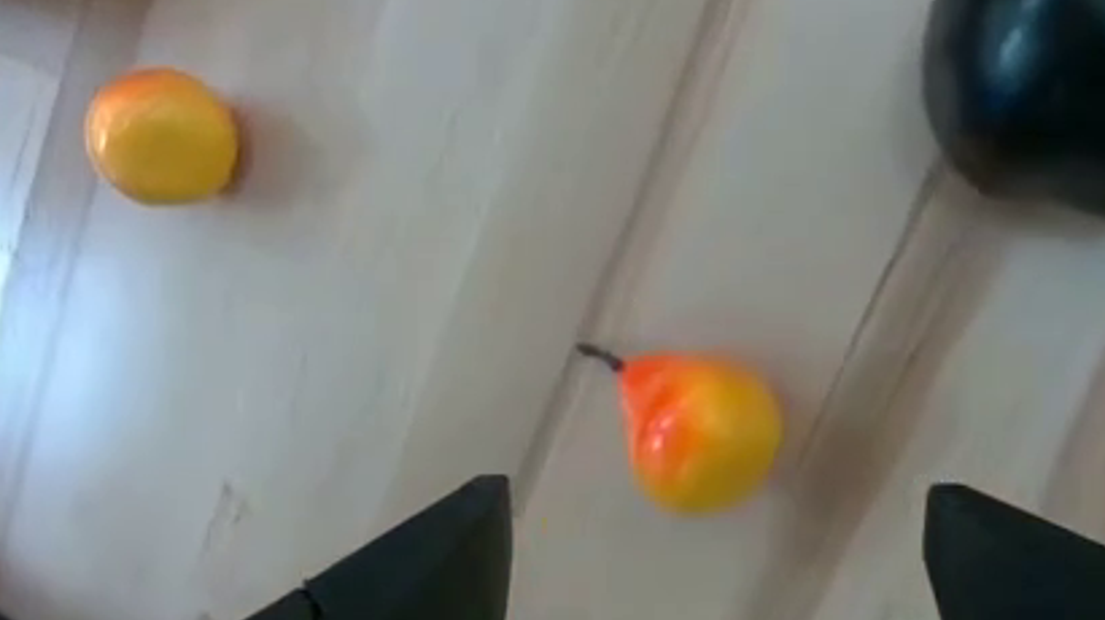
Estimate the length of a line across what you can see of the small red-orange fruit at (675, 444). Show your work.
Actual span ≈ 3.2 cm
Edge pixels: (670, 511), (683, 352)
Span in the image = √((683 - 670)² + (511 - 352)²) = 160 px
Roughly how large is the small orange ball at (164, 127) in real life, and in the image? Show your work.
Actual span ≈ 3.2 cm
Edge pixels: (164, 66), (164, 203)
Span in the image = 203 - 66 = 137 px
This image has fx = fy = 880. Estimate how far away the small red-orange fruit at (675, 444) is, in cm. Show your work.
Distance = focal length × actual span / span in the image = 880 × 3.2 / 160 = 17.6 cm
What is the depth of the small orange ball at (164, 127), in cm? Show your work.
Distance = focal length × actual span / span in the image = 880 × 3.2 / 137 = 20.6 cm
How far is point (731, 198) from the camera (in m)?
0.19
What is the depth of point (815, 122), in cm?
18.0
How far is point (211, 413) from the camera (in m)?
0.23
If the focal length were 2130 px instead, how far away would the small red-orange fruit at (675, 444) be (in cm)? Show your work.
Distance = focal length × actual span / span in the image = 2130 × 3.2 / 160 = 42.6 cm
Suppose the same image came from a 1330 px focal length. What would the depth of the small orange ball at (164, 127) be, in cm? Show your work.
Distance = focal length × actual span / span in the image = 1330 × 3.2 / 137 = 31.1 cm
